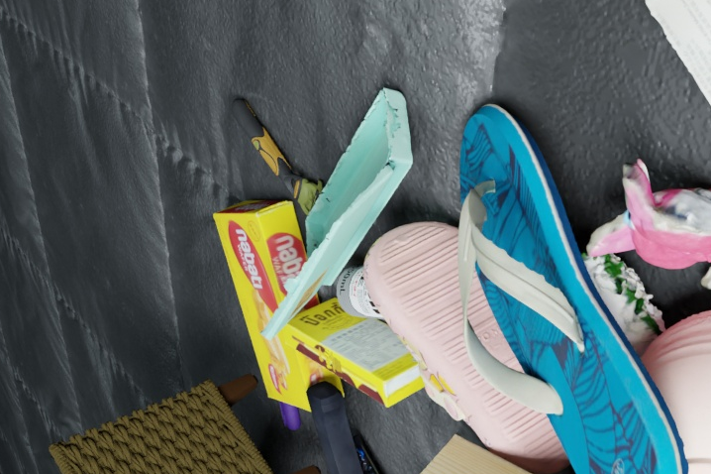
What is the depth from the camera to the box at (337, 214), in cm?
68.5
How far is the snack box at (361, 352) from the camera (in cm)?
76.6
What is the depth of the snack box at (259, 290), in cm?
87.8
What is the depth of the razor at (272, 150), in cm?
81.2
